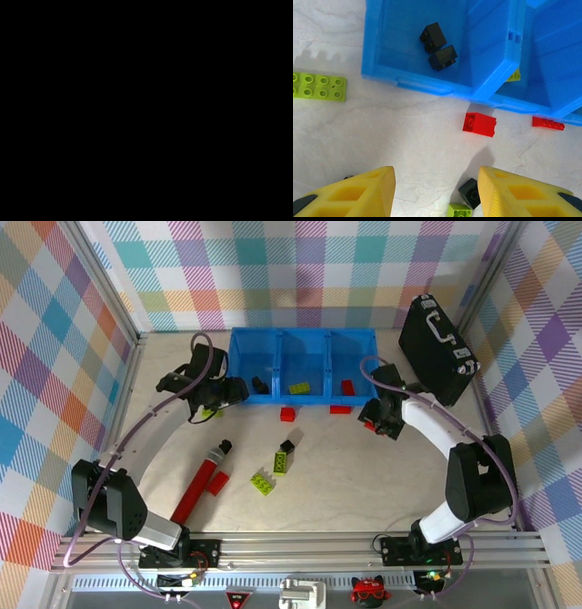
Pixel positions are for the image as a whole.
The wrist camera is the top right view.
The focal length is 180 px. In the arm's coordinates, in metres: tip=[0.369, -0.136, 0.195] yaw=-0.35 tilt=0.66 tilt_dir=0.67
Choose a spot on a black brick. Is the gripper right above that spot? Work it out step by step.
Black brick: pixel (470, 192)
Going straight down, the gripper lands at: (389, 144)
Gap right in the picture ≈ 0.118 m
Gap up in the picture ≈ -0.075 m
Picture right, in the arm's axes = (cos(yaw), sin(yaw)) = (cos(-0.35), sin(-0.35)) = (0.939, -0.343)
Picture up, in the arm's axes = (-sin(yaw), cos(yaw)) = (0.343, 0.939)
Move = gap right × picture right + gap up × picture up = 0.118 × (0.939, -0.343) + (-0.075) × (0.343, 0.939) = (0.085, -0.111) m
Target = tip + move = (0.369, -0.136) + (0.085, -0.111) = (0.454, -0.247) m
Distance to move = √(0.085² + (-0.111)²) = 0.140 m
Lined up (within 0.02 m)? 0.140 ≥ 0.02, so no
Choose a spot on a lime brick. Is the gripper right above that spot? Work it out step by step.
Lime brick: pixel (457, 210)
Going straight down, the gripper lands at: (389, 144)
Gap right in the picture ≈ 0.098 m
Gap up in the picture ≈ -0.098 m
Picture right, in the arm's axes = (cos(yaw), sin(yaw)) = (cos(-0.35), sin(-0.35)) = (0.939, -0.343)
Picture up, in the arm's axes = (-sin(yaw), cos(yaw)) = (0.343, 0.939)
Move = gap right × picture right + gap up × picture up = 0.098 × (0.939, -0.343) + (-0.098) × (0.343, 0.939) = (0.058, -0.126) m
Target = tip + move = (0.369, -0.136) + (0.058, -0.126) = (0.427, -0.262) m
Distance to move = √(0.058² + (-0.126)²) = 0.139 m
Lined up (within 0.02 m)? 0.139 ≥ 0.02, so no
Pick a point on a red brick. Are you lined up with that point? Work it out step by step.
Red brick: pixel (479, 124)
Going straight down, the gripper lands at: (389, 144)
Gap right in the picture ≈ 0.128 m
Gap up in the picture ≈ 0.028 m
Picture right, in the arm's axes = (cos(yaw), sin(yaw)) = (cos(-0.35), sin(-0.35)) = (0.939, -0.343)
Picture up, in the arm's axes = (-sin(yaw), cos(yaw)) = (0.343, 0.939)
Move = gap right × picture right + gap up × picture up = 0.128 × (0.939, -0.343) + 0.028 × (0.343, 0.939) = (0.130, -0.018) m
Target = tip + move = (0.369, -0.136) + (0.130, -0.018) = (0.499, -0.154) m
Distance to move = √(0.130² + (-0.018)²) = 0.131 m
Lined up (within 0.02 m)? 0.131 ≥ 0.02, so no
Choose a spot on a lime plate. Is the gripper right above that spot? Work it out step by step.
Lime plate: pixel (319, 86)
Going straight down, the gripper lands at: (389, 144)
Gap right in the picture ≈ -0.087 m
Gap up in the picture ≈ 0.076 m
Picture right, in the arm's axes = (cos(yaw), sin(yaw)) = (cos(-0.35), sin(-0.35)) = (0.939, -0.343)
Picture up, in the arm's axes = (-sin(yaw), cos(yaw)) = (0.343, 0.939)
Move = gap right × picture right + gap up × picture up = -0.087 × (0.939, -0.343) + 0.076 × (0.343, 0.939) = (-0.056, 0.101) m
Target = tip + move = (0.369, -0.136) + (-0.056, 0.101) = (0.313, -0.035) m
Distance to move = √((-0.056)² + 0.101²) = 0.115 m
Lined up (within 0.02 m)? 0.115 ≥ 0.02, so no
